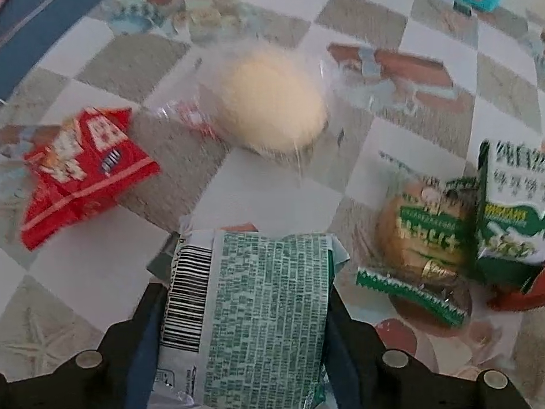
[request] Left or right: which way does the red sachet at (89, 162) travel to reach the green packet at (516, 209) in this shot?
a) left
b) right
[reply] b
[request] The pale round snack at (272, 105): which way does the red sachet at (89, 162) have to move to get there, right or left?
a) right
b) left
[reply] a
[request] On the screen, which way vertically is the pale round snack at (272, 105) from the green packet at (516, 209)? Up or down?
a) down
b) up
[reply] b
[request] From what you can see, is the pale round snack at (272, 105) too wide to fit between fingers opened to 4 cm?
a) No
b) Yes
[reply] b
